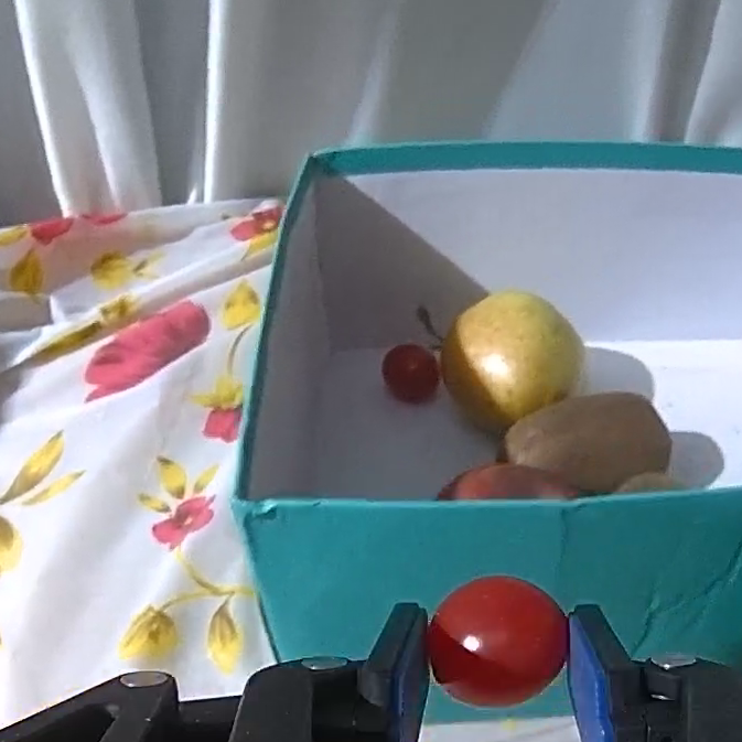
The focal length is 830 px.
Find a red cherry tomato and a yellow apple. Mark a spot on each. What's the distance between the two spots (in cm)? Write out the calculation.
Red cherry tomato: at (496, 644), depth ≈ 13.0 cm
Yellow apple: at (513, 357), depth ≈ 32.5 cm
Offset in the image plane ≈ 6.3 cm
Depth offset = 32.5 − 13.0 = 19.5 cm
Distance = √(offset in the image plane² + depth offset²) = √(6.3² + 19.5²) = 20.5 cm
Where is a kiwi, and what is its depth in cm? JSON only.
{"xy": [590, 440], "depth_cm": 30.3}
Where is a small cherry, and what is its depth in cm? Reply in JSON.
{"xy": [410, 371], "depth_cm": 36.5}
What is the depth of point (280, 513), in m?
0.185
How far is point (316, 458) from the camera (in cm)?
34.5
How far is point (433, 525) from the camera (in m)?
0.188
